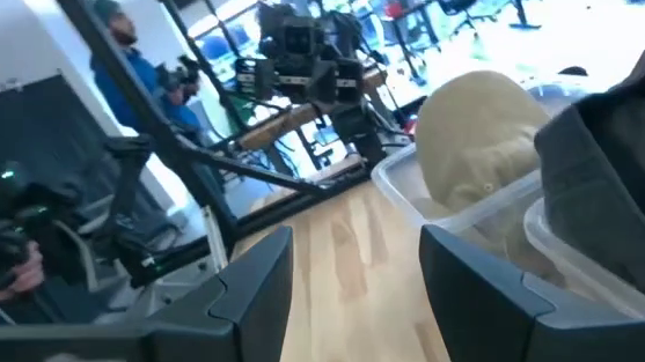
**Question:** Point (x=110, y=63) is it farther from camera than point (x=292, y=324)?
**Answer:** yes

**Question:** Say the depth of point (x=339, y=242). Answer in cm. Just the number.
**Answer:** 65.4

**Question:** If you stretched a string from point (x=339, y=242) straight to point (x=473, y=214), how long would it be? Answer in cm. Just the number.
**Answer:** 34.6

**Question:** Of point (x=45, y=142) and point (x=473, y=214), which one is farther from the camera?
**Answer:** point (x=45, y=142)

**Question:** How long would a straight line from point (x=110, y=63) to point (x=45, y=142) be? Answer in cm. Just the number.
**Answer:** 310.2

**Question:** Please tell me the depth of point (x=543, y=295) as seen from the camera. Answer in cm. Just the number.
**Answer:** 6.4

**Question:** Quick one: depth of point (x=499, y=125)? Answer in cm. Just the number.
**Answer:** 38.2

